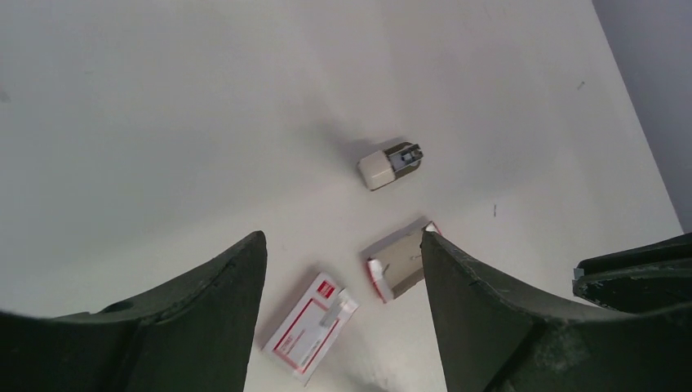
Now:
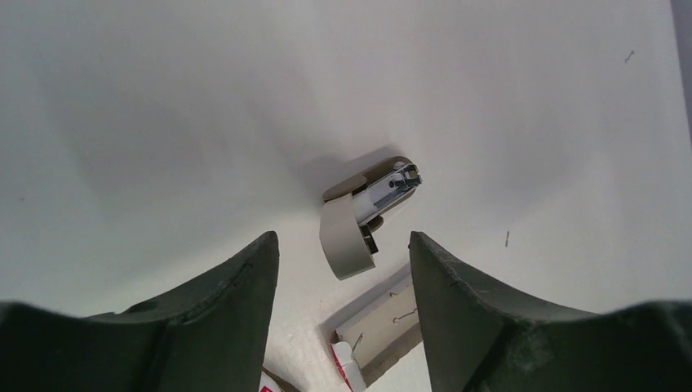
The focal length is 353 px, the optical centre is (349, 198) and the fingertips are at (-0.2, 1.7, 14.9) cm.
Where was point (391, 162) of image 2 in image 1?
[401, 144]
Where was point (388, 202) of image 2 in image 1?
[402, 170]
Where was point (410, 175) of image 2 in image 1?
[415, 154]
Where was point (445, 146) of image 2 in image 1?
[439, 139]
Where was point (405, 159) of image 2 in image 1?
[411, 143]
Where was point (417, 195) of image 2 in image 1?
[421, 169]
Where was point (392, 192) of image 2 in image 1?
[404, 163]
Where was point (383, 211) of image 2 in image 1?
[399, 177]
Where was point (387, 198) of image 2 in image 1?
[401, 167]
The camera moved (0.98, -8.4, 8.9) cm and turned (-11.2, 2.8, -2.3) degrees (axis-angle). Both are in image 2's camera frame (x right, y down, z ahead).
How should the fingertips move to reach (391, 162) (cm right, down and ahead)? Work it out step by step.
Match in image 1: (401, 144)
Lens distortion: small
With the camera's turn undone = (401, 144) rotated by (11.2, -2.8, 2.3) degrees = (389, 73)
Shift in y = 73 − 162 = -89 px
Pixels from centre = 73 − 198 = -125 px
Depth = (focal length × move down − pixels from centre × move ahead) / shift = (353 × (-8.4) − (-125) × 8.9) / (-89) = (-2965.2 − (-1112.5)) / (-89) = -1852.7 / (-89) = 20.8 cm
Right of the camera = (x − centre x) × depth / focal length = (391 − 349) × 20.8 / 353 = 2.5 cm
Down from the camera = (y − centre y) × depth / focal length = (162 − 198) × 20.8 / 353 = -2.1 cm
Offset = (right, down, depth) − fingertips = (2.5, -2.1, 20.8) − (-0.2, 1.7, 14.9) = (2.7, -3.8, 5.9) cm
Would closing now pinch that exact spot? no
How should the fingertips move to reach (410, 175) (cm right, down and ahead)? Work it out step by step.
Match in image 1: (415, 154)
Lens distortion: small
With the camera's turn undone = (415, 154) rotated by (11.2, -2.8, 2.3) degrees = (403, 84)
Shift in y = 84 − 175 = -91 px
Pixels from centre = 84 − 198 = -114 px
Depth = (focal length × move down − pixels from centre × move ahead) / shift = (353 × (-8.4) − (-114) × 8.9) / (-91) = (-2965.2 − (-1014.6)) / (-91) = -1950.6 / (-91) = 21.4 cm
Right of the camera = (x − centre x) × depth / focal length = (410 − 349) × 21.4 / 353 = 3.7 cm
Down from the camera = (y − centre y) × depth / focal length = (175 − 198) × 21.4 / 353 = -1.4 cm
Offset = (right, down, depth) − fingertips = (3.7, -1.4, 21.4) − (-0.2, 1.7, 14.9) = (3.9, -3.1, 6.5) cm
Would closing now pinch that exact spot? no
